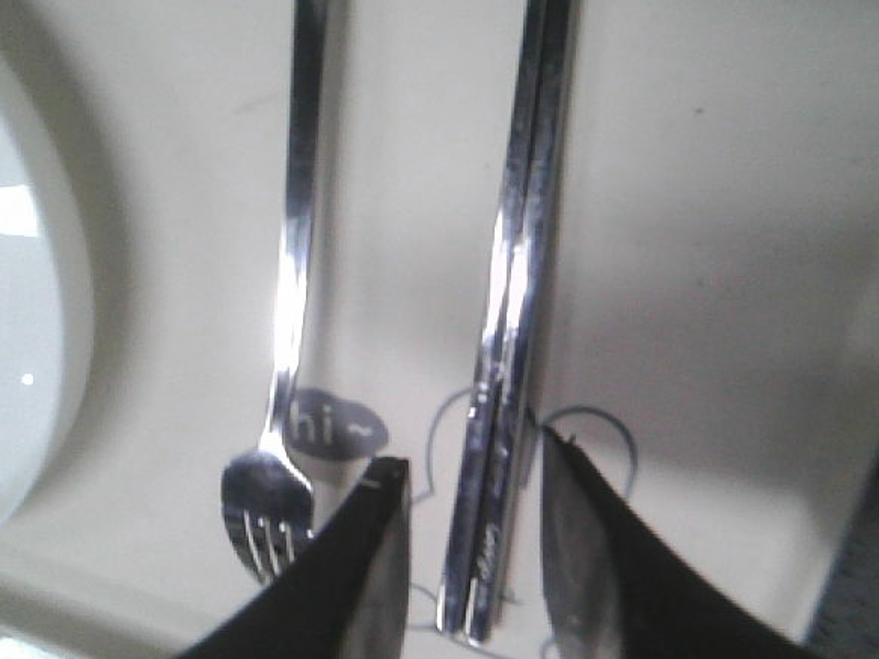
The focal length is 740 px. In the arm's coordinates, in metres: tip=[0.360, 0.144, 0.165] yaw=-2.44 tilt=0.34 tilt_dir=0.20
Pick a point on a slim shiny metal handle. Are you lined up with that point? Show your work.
Slim shiny metal handle: at (475, 564)
Where the gripper would land: (550, 406)
Offset right in the picture ≈ -0.019 m
Offset up in the picture ≈ -0.041 m
Picture right, in the arm's axes = (cos(yaw), sin(yaw)) = (cos(-2.44), sin(-2.44)) = (-0.764, -0.645)
Picture up, in the arm's axes = (-sin(yaw), cos(yaw)) = (0.645, -0.764)
Move = offset right × picture right + offset up × picture up = -0.019 × (-0.764, -0.645) + (-0.041) × (0.645, -0.764) = (-0.012, 0.044) m
Target = tip + move = (0.360, 0.144) + (-0.012, 0.044) = (0.348, 0.188) m
Distance to move = √((-0.012)² + 0.044²) = 0.046 m
Lined up (within 0.02 m)? 0.046 ≥ 0.02, so no
